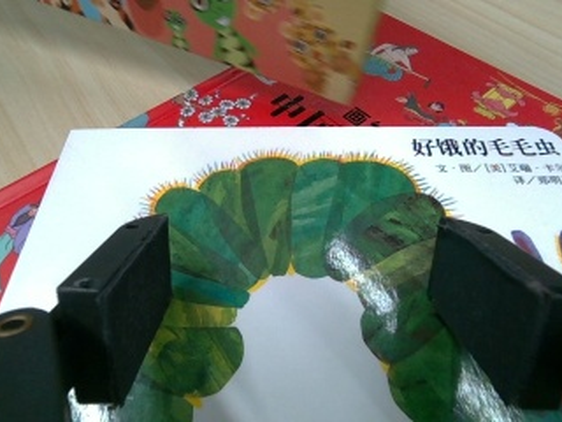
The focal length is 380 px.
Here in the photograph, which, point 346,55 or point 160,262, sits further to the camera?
point 346,55

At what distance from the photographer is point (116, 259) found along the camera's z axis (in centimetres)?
6.7

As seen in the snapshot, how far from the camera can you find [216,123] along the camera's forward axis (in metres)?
0.161

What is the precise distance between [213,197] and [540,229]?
101 mm

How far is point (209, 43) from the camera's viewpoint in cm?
16.1

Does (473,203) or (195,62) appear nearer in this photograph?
(473,203)

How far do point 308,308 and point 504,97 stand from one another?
0.445ft

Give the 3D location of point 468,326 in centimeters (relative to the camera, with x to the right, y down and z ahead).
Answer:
(3.6, 2.2, 7.6)

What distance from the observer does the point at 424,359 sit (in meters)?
0.096

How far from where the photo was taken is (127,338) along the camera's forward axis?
6.6 cm

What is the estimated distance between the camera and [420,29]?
0.720 ft

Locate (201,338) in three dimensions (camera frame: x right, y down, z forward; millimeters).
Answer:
(-21, 33, 97)

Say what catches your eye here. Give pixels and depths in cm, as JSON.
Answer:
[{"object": "green caterpillar", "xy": [295, 211], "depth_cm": 11.9}, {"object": "red book", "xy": [506, 80], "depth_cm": 17.6}]

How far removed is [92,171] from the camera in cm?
11.7

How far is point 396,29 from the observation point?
0.655ft

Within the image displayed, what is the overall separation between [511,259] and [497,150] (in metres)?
0.084

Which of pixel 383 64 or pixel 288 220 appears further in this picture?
pixel 383 64

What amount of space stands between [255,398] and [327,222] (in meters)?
0.053
